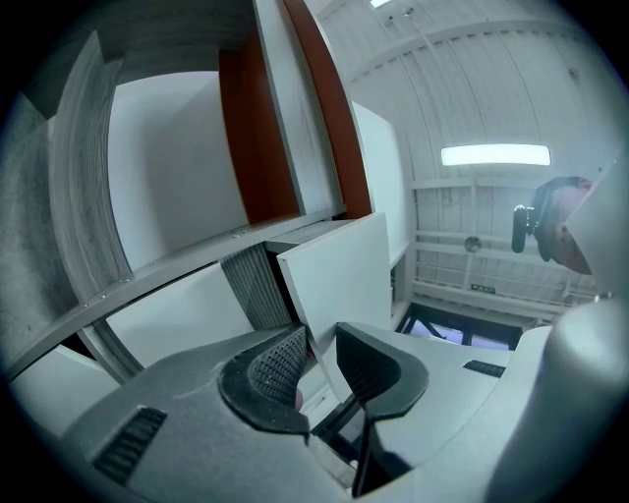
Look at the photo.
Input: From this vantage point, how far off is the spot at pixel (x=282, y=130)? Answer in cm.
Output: 13.8 cm
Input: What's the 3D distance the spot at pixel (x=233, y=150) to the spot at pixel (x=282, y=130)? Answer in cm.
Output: 26.4 cm
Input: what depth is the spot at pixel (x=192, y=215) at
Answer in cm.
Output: 27.3 cm
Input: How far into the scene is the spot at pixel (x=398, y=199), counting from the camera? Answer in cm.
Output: 135.6 cm
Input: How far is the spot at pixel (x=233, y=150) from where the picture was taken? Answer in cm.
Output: 30.2 cm
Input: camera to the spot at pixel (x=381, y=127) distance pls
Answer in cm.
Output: 107.2 cm
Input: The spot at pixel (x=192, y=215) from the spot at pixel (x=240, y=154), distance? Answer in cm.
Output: 19.1 cm
